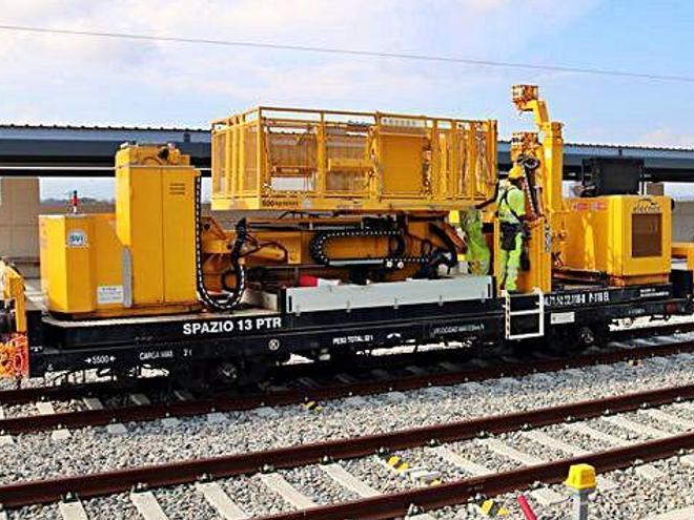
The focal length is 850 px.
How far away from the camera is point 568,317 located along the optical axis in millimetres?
11831

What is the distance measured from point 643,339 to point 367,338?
6044 millimetres

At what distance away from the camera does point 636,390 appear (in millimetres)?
10471

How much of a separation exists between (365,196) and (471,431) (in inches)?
135

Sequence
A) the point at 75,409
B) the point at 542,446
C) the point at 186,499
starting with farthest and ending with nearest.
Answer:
the point at 75,409
the point at 542,446
the point at 186,499

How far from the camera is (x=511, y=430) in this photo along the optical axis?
28.4ft

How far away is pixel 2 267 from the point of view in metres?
10.0

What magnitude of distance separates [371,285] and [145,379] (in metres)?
3.03

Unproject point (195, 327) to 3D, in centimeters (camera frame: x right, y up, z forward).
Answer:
(-166, -74, 940)

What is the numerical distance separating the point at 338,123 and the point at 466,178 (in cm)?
200

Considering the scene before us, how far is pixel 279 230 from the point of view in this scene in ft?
34.8

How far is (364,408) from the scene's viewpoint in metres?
9.71

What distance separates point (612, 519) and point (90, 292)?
19.2 feet

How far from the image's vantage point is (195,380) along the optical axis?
9950 mm

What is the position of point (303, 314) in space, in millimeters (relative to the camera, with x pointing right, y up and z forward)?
(-507, -637, 9963)

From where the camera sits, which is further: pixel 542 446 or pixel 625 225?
pixel 625 225

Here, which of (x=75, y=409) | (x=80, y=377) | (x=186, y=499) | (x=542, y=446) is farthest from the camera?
(x=80, y=377)

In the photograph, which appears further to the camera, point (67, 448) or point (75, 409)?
point (75, 409)

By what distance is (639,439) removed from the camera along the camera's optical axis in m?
8.40

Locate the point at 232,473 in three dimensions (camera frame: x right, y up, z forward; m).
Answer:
(-0.98, -1.84, 7.38)

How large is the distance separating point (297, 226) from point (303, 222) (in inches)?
4.6

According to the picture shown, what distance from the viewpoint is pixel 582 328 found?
493 inches

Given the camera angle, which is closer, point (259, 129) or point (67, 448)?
point (67, 448)
